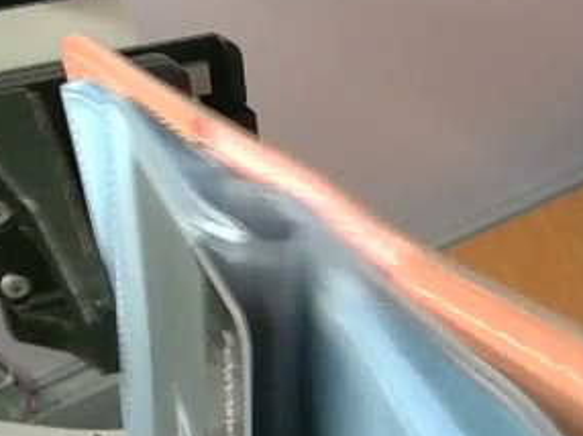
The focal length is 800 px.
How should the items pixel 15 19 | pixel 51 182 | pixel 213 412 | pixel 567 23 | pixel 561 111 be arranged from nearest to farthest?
pixel 213 412, pixel 51 182, pixel 15 19, pixel 567 23, pixel 561 111

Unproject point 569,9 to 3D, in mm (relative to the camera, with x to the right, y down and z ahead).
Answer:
(226, -169, 690)

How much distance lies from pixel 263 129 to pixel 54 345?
0.527m

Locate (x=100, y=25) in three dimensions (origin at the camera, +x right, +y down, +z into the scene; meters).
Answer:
(-0.051, -0.051, 0.217)

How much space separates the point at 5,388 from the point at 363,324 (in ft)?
2.665

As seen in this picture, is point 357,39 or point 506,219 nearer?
point 357,39

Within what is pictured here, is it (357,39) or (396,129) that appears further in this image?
(396,129)

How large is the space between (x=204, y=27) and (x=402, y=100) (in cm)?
18.4

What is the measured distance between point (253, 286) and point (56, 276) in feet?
0.275

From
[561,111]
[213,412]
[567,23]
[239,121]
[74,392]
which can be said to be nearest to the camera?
[213,412]

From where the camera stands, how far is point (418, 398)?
0.236ft

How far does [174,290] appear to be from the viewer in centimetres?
10.5

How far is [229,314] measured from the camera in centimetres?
8.7

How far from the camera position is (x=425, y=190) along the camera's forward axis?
0.773 m

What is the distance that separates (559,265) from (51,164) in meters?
0.555

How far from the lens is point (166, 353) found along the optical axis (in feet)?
0.379

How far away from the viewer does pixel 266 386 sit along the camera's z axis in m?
0.092

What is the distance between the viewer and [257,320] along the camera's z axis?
0.091 m

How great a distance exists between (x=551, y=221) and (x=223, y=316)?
64.9 centimetres

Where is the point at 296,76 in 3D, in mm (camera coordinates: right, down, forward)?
(3, -116, 683)

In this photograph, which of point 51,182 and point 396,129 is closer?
point 51,182

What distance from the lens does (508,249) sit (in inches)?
27.41

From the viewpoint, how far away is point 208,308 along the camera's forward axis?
93mm
